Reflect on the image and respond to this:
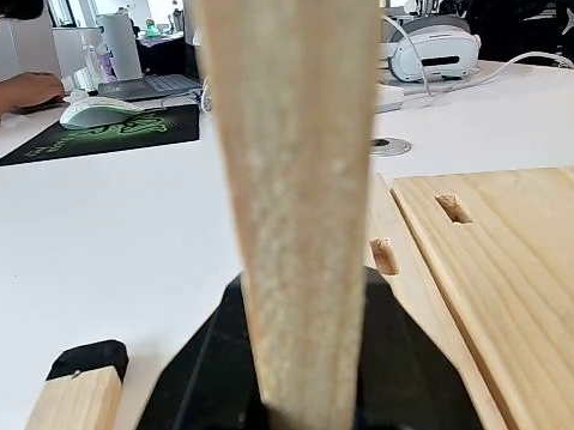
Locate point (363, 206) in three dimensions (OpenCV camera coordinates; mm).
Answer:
(9, -1, 42)

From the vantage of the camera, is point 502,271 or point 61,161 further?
point 61,161

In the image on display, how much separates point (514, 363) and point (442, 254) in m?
0.05

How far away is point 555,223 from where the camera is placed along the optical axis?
0.513 feet

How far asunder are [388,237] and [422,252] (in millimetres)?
16

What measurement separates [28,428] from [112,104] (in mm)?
585

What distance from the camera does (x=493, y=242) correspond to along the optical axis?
0.480 ft

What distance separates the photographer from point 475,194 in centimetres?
18.7

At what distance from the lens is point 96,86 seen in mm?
921

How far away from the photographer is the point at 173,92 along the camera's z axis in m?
0.77

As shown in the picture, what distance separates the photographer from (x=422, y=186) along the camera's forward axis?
0.20m

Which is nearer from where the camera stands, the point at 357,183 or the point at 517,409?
the point at 357,183

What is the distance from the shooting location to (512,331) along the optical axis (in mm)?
104

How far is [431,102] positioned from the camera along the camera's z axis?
0.52 meters

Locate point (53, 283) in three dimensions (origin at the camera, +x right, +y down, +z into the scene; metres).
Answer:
(-0.132, 0.039, 0.211)

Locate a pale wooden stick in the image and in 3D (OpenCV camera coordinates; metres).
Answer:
(292, 170), at (0.001, -0.005, 0.040)

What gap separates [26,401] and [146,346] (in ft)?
0.15

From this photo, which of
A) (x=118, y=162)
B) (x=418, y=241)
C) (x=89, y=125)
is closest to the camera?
(x=418, y=241)
